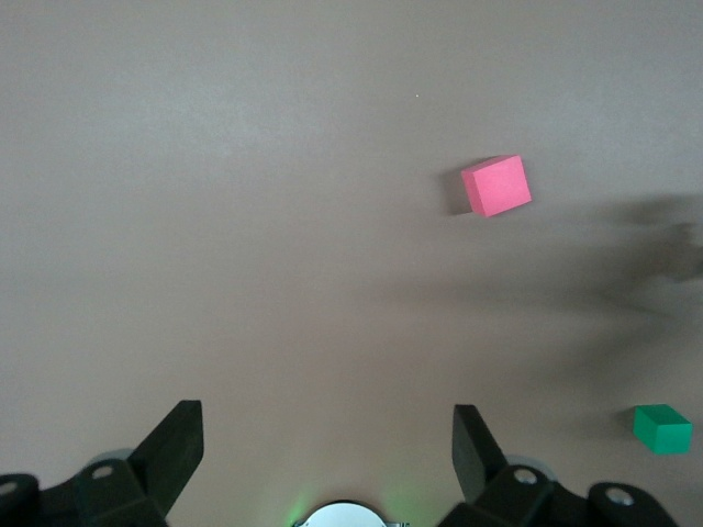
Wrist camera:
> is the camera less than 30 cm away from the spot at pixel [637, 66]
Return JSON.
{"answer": false}
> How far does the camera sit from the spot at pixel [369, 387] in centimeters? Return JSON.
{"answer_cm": 64.9}
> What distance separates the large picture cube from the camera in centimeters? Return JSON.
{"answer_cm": null}
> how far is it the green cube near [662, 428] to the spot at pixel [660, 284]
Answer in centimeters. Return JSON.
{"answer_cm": 20.8}
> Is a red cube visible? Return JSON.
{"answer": true}
